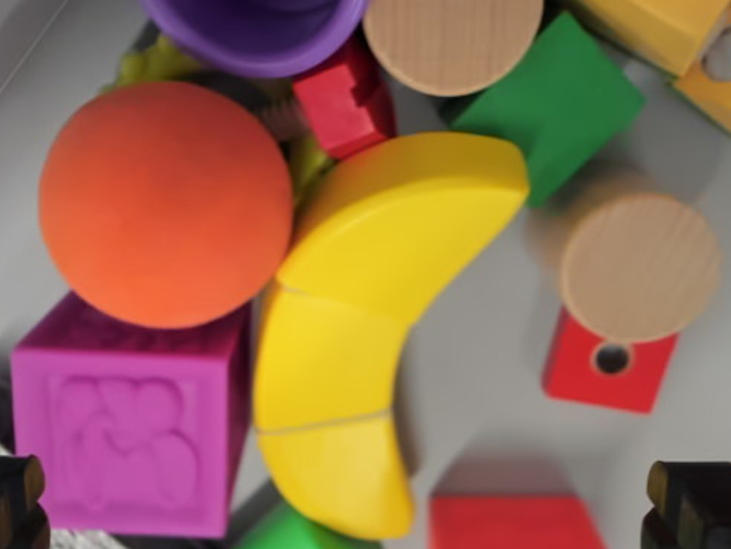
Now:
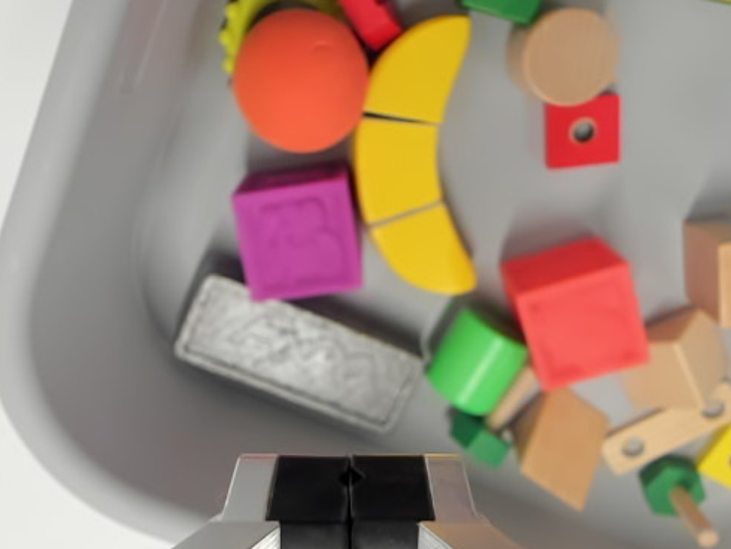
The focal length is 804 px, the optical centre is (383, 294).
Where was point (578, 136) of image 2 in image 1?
[601, 363]
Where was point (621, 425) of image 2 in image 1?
out of view
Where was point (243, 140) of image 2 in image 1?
hidden
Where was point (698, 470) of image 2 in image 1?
out of view
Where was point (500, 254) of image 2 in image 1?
[437, 484]
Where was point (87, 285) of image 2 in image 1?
out of view
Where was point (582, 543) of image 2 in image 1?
out of view
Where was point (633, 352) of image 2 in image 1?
out of view
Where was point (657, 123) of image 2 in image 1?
[717, 370]
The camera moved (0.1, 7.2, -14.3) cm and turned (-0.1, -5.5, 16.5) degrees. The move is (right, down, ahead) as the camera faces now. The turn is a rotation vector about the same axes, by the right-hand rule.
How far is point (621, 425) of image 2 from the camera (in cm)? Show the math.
Match in image 1: out of view, so can't triangulate
Estimated depth ≈ 44.9 cm
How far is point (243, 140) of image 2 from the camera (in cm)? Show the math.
Match in image 1: hidden, so can't triangulate
Estimated depth ≈ 38.3 cm
